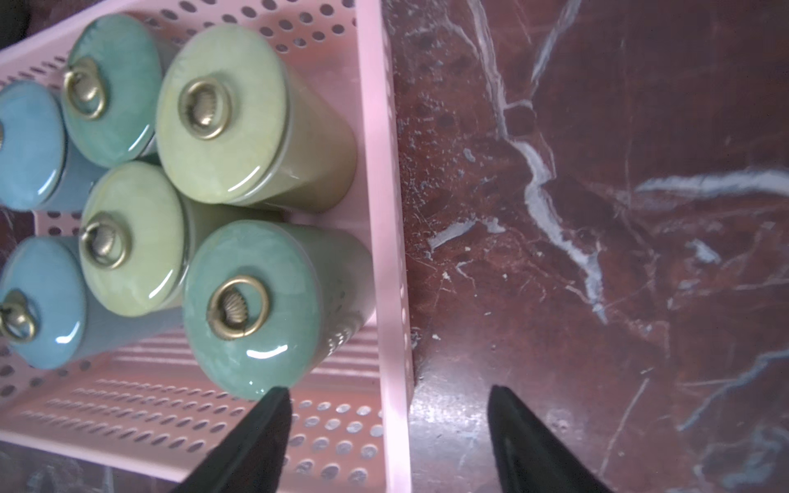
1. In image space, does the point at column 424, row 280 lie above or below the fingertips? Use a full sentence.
In the picture, the point at column 424, row 280 is above the fingertips.
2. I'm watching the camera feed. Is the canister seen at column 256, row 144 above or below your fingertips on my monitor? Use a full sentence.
In the picture, the canister seen at column 256, row 144 is above the fingertips.
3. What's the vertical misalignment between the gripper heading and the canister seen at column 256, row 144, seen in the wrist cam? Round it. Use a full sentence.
According to the wrist camera, the canister seen at column 256, row 144 sits relative to the claw's center line at 3 inches up.
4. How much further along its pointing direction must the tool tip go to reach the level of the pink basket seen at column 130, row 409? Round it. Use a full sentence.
Along the tool axis, the pink basket seen at column 130, row 409 sits beyond the tool tip by 3 inches.
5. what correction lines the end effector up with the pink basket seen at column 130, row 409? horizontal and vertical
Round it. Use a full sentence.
The alignment correction needed for the pink basket seen at column 130, row 409 in the end effector's frame is 8 inches to the left and 4 inches down.
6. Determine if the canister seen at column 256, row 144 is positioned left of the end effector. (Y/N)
Y.
